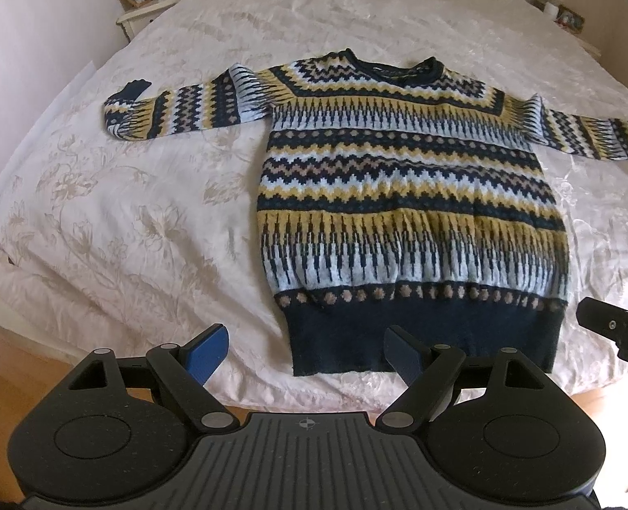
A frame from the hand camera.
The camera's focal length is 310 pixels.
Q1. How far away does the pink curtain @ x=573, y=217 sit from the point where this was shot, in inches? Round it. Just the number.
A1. Not in frame.

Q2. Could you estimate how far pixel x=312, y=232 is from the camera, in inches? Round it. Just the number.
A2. 12

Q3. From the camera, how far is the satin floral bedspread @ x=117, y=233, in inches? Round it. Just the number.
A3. 12

